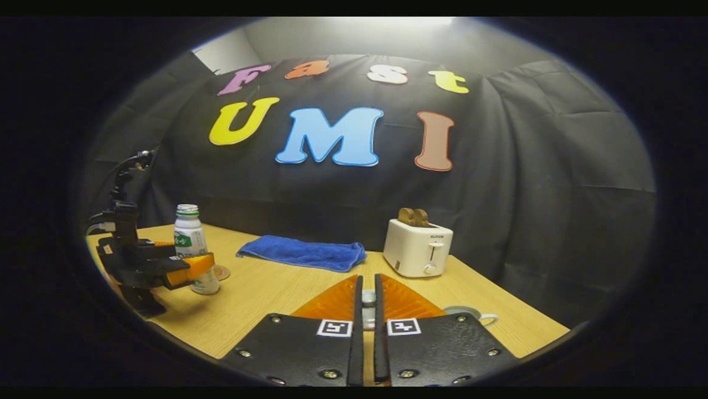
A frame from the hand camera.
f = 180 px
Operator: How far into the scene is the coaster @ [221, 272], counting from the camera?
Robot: 28.7 cm from the camera.
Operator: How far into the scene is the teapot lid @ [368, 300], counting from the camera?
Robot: 9.8 cm from the camera.
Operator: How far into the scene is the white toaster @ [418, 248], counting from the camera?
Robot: 36.7 cm from the camera.
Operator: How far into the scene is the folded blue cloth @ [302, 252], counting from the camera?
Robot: 42.7 cm from the camera.
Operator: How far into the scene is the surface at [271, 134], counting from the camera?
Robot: 63.6 cm from the camera.
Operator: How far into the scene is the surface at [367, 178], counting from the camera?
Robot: 61.0 cm from the camera.
